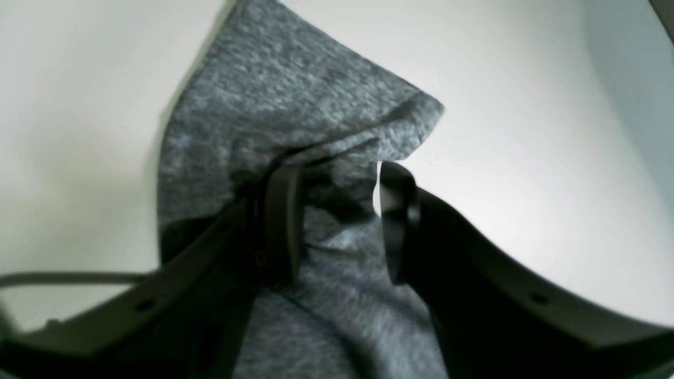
depth at pixel [539, 40]: 14cm
pixel [615, 108] range from camera: 15cm
pixel [553, 123] camera depth: 14cm
pixel [4, 74] ↔ pixel [539, 40] distance: 22cm
pixel [163, 293] distance to camera: 6cm
camera-to-pixel [180, 281] distance: 6cm
camera-to-pixel [4, 74] distance: 10cm
